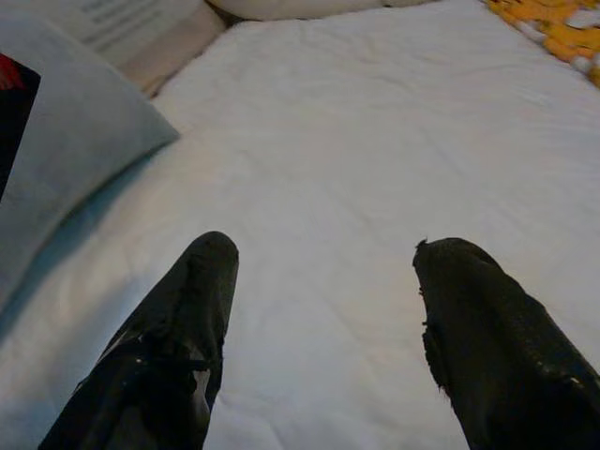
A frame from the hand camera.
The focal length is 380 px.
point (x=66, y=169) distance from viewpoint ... 37 cm
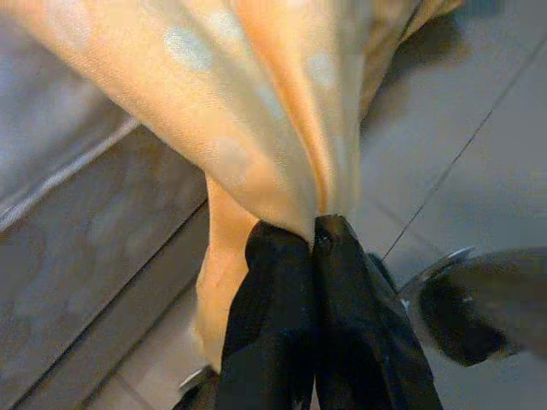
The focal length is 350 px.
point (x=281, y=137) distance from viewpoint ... 8 cm
